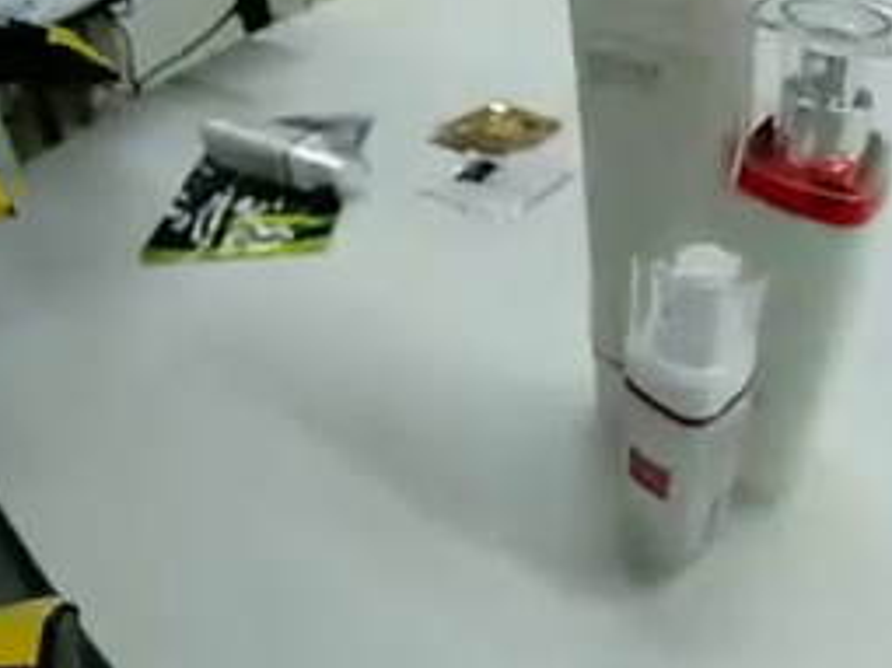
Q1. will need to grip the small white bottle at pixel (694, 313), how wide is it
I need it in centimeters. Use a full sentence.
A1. The width across the small white bottle at pixel (694, 313) works out to 3.1 cm.

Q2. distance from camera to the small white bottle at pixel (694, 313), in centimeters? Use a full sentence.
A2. The estimated depth of the small white bottle at pixel (694, 313) from the camera is 16.6 cm.

